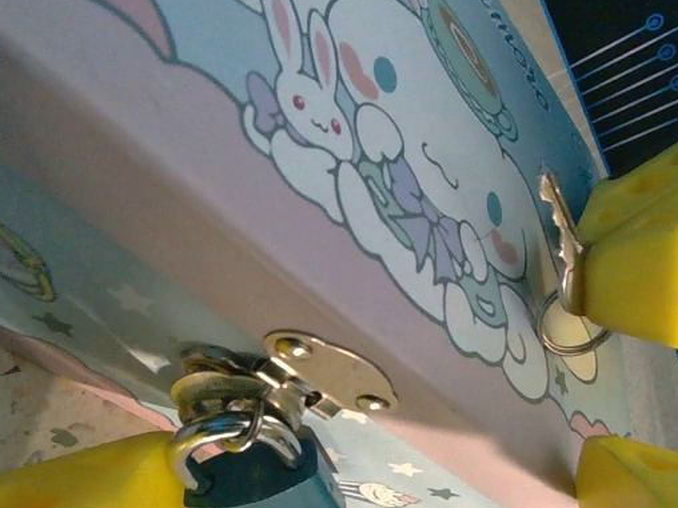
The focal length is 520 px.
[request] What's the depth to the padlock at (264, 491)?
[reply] roughly 0.083 meters
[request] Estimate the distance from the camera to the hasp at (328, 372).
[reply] roughly 0.068 meters
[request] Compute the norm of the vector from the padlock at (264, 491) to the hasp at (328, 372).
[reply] roughly 0.029 meters
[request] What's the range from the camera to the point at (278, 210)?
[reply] roughly 0.057 meters
